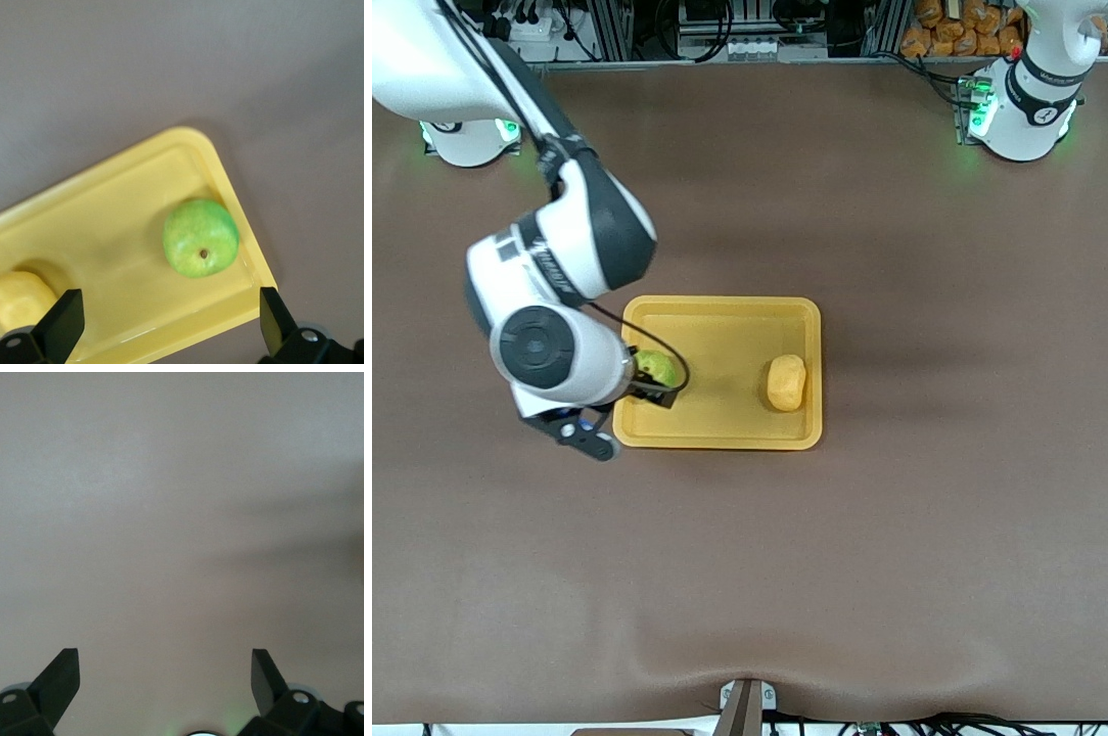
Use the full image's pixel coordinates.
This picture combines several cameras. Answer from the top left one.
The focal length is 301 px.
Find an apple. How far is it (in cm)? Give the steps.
Position in the image: (200, 238)
Edges: (187, 202), (212, 274)
Apparent span = sqrt((212 - 187)^2 + (274 - 202)^2) = 76 px
Actual span ≈ 8.1 cm
Depth = focal length * actual span / apparent span = 301 * 8.1 / 76 = 32.1 cm
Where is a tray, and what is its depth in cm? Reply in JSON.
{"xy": [97, 222], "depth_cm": 34.9}
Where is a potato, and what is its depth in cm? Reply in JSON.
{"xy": [19, 299], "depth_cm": 32.4}
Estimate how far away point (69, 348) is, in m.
0.131
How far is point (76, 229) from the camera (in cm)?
35.0
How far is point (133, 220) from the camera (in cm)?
35.3
